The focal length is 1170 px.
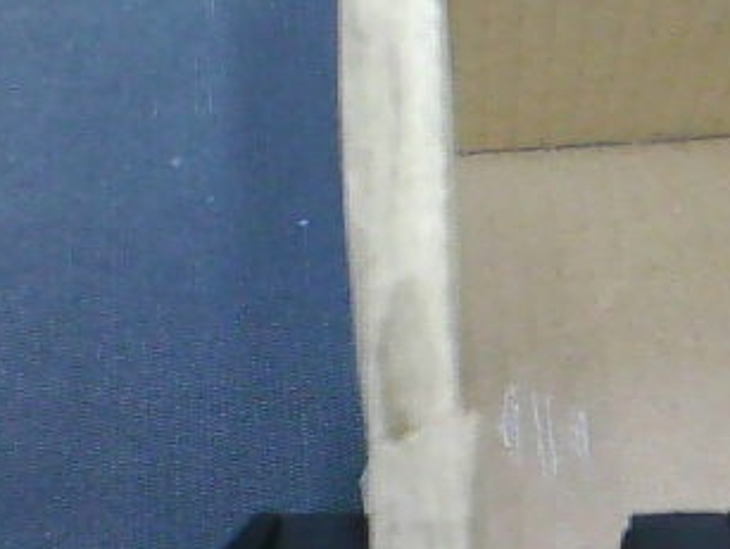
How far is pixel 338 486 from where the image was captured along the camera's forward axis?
15.57 inches

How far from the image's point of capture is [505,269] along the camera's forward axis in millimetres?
307

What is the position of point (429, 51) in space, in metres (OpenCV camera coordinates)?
(0.006, -0.020, 0.103)

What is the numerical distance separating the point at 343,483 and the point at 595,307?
129 mm

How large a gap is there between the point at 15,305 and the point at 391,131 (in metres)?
0.354

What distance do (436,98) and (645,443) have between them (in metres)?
0.207

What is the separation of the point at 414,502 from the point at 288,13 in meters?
0.415

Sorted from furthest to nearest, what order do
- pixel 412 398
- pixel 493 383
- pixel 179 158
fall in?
pixel 179 158 > pixel 493 383 > pixel 412 398

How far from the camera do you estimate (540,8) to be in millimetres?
277

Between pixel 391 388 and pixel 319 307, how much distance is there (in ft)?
1.082

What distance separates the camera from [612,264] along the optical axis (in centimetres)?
31.2

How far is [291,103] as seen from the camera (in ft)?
1.530

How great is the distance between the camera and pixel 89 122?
46.6cm

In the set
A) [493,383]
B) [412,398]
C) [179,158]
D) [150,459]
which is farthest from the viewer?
[179,158]

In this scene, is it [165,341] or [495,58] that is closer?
[495,58]

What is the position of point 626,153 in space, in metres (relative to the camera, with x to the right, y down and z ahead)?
(0.079, -0.037, 0.350)

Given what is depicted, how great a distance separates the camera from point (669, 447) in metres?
0.293

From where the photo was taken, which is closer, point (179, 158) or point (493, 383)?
point (493, 383)

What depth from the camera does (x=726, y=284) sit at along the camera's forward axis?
0.313m

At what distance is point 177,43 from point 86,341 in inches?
5.16

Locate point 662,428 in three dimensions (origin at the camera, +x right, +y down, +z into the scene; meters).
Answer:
(0.076, 0.040, 0.295)

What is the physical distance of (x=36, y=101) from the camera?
0.473 metres

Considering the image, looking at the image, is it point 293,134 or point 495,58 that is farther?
point 293,134
